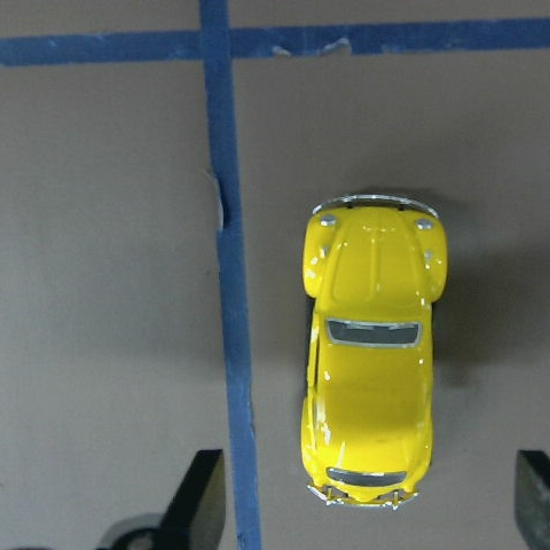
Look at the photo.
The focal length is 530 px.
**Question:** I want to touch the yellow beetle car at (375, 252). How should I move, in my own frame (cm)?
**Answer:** 0.3 to the right, then 6.4 up, then 1.5 forward

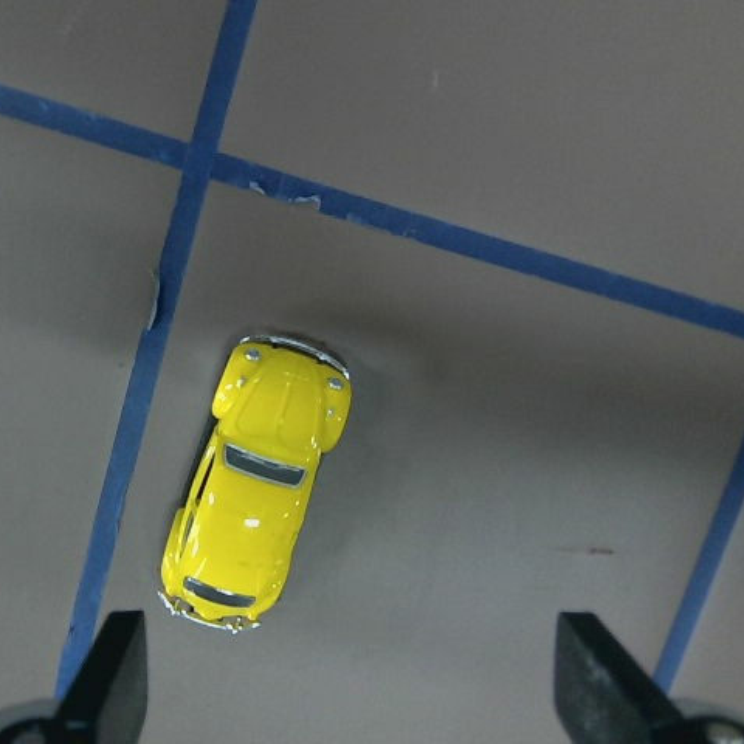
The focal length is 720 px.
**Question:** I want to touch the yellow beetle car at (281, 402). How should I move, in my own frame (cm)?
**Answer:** 1.6 to the left, then 3.8 up, then 9.1 forward

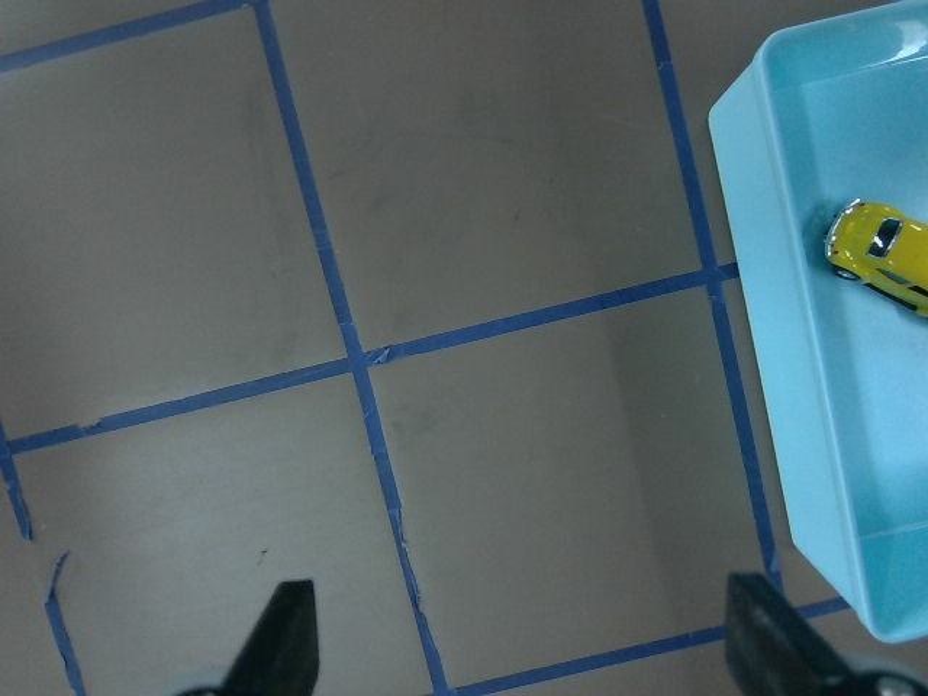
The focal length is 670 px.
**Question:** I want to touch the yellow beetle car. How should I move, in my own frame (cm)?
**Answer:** 23.0 to the right, then 9.1 up, then 25.3 forward

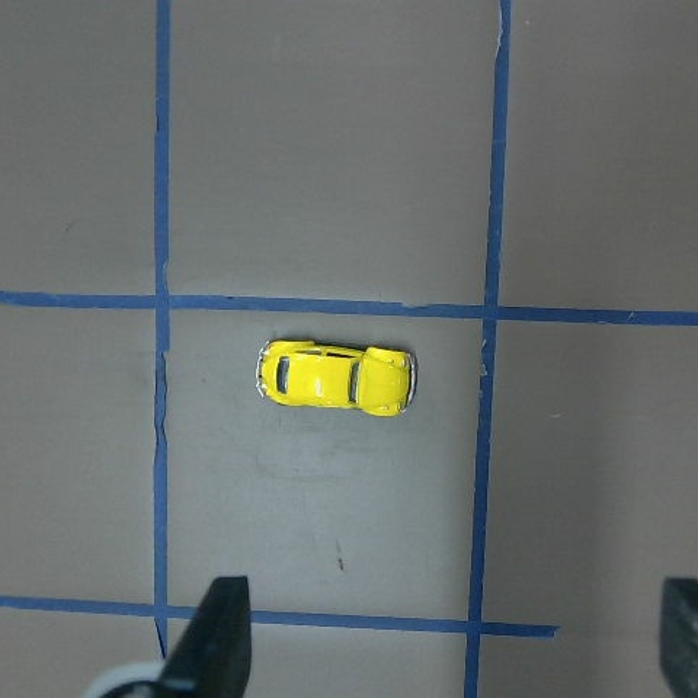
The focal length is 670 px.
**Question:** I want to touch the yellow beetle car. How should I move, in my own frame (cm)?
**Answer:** 8.1 to the left, then 0.8 up, then 30.3 forward

